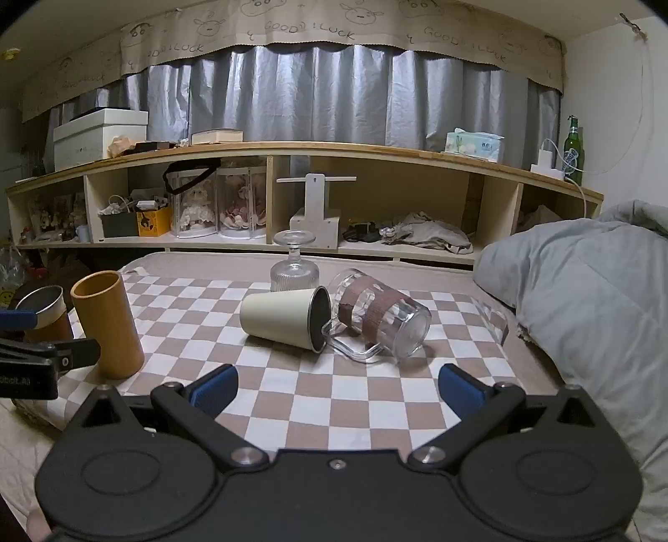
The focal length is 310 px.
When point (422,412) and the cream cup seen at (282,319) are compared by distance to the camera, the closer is point (422,412).
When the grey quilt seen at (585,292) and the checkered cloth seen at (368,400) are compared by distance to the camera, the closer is the checkered cloth.
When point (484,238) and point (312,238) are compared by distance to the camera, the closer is point (312,238).
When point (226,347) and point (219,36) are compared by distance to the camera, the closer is point (226,347).
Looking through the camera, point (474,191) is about 99.4 cm away.
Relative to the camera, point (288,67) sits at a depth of 88.9 cm.
